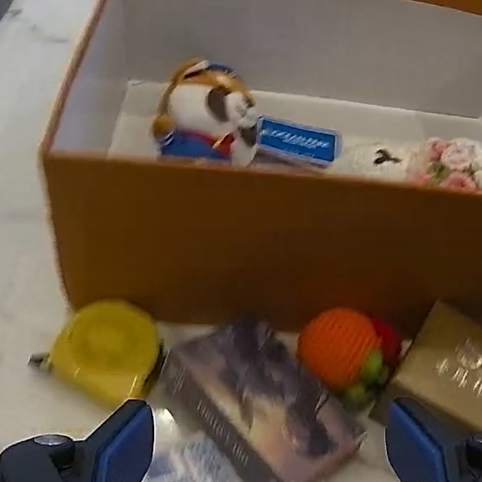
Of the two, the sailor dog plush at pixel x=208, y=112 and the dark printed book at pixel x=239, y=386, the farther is the sailor dog plush.
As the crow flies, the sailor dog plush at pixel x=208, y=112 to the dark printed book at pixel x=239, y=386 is 17 centimeters.
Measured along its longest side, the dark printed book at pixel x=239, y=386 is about 9 centimeters.
